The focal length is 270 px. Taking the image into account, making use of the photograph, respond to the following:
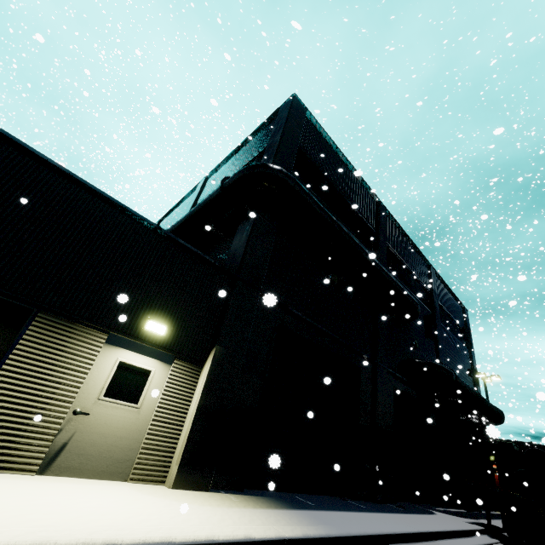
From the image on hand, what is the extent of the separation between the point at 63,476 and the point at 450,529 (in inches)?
409

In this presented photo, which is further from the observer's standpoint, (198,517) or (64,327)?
(64,327)

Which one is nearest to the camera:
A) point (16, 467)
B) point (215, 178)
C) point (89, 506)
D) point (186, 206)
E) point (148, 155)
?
point (89, 506)

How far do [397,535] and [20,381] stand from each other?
27.3ft

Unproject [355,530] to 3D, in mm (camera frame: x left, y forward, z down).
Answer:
(-1663, 5457, 5159)

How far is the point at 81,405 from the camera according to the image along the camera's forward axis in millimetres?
4941

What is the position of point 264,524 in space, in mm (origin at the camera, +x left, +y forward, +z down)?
(138, 4660, 4303)

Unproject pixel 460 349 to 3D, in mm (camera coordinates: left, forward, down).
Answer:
(-15084, 21891, 6191)

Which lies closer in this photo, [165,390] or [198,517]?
[198,517]

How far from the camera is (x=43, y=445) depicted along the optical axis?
445cm

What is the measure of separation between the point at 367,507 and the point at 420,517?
226 centimetres

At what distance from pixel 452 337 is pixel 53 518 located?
2465 cm

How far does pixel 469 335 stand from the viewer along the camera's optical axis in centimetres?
2419

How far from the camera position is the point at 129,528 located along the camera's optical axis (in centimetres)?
319

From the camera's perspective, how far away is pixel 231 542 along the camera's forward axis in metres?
3.68

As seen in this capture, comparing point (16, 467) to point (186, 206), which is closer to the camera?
point (16, 467)

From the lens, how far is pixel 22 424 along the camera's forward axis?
4348 mm

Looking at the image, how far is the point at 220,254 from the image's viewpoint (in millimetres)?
10102

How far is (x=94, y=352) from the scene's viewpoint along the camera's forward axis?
5230 mm

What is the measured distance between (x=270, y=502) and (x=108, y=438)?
3835 mm

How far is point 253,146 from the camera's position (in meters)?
14.3

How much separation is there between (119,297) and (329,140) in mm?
13366

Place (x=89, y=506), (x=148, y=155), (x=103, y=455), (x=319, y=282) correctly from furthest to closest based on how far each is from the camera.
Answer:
(x=319, y=282), (x=148, y=155), (x=103, y=455), (x=89, y=506)
